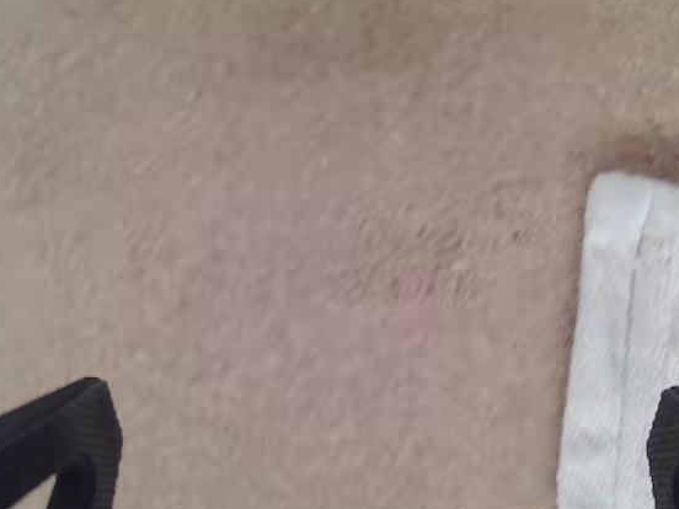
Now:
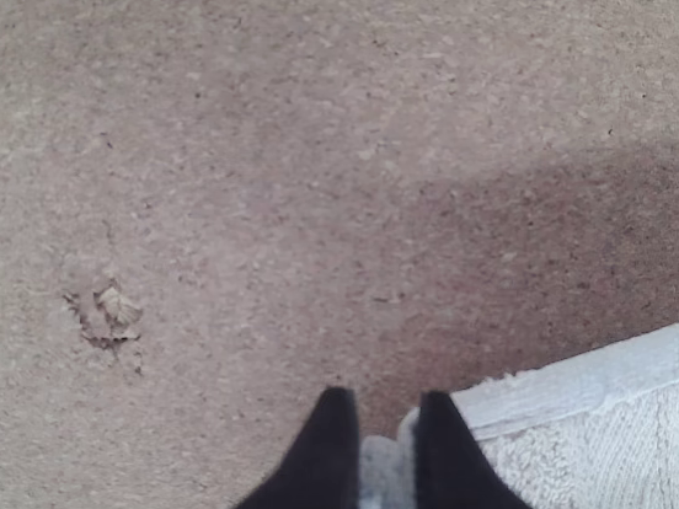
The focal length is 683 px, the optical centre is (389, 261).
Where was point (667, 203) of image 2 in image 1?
out of view
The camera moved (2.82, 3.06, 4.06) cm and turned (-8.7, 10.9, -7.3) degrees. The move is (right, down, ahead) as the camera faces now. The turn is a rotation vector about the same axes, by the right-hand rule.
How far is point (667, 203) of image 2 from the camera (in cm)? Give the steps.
Same point in image 1: out of view, so can't triangulate
Depth by eye ≈ 13.1 cm
